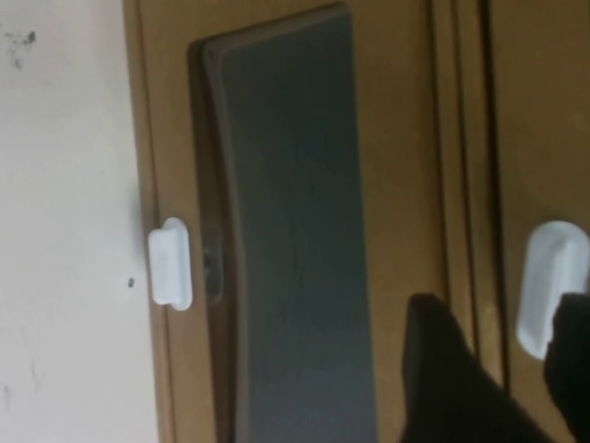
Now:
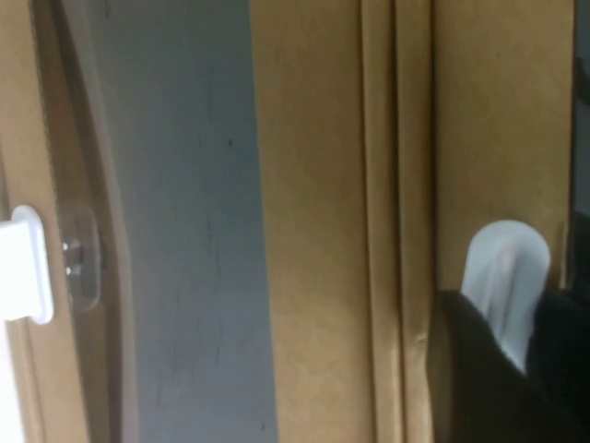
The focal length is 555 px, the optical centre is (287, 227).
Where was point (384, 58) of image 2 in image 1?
[451, 104]
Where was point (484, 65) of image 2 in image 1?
[523, 107]
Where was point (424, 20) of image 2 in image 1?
[479, 78]
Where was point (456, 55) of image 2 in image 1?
[503, 101]
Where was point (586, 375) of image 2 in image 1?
on the gripper
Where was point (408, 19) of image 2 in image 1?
[468, 77]
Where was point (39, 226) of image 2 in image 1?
[178, 237]
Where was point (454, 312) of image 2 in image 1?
on the gripper
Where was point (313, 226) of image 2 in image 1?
[397, 227]
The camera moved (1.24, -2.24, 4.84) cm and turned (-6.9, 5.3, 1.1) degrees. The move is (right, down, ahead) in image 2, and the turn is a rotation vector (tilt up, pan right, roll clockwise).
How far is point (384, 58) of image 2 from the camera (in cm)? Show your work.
Match in image 1: (451, 104)
Lens distortion: small
Without the rotation = (451, 104) rotated by (6.9, -5.3, -1.1) degrees = (398, 33)
Shift in y = 33 - 58 = -25 px
Pixels from centre = 33 - 227 = -194 px
Depth = (focal length × move down - pixels from centre × move ahead) / shift = (555 × (-2.24) - (-194) × 4.84) / (-25) = (-1243.2 - (-938.96)) / (-25) = -304.24 / (-25) = 12.2 cm
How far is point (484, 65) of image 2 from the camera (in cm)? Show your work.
Match in image 1: (523, 107)
Lens distortion: small
Without the rotation = (523, 107) rotated by (6.9, -5.3, -1.1) degrees = (468, 36)
Shift in y = 36 - 65 = -29 px
Pixels from centre = 36 - 227 = -191 px
Depth = (focal length × move down - pixels from centre × move ahead) / shift = (555 × (-2.24) - (-191) × 4.84) / (-29) = (-1243.2 - (-924.44)) / (-29) = -318.76 / (-29) = 11.0 cm
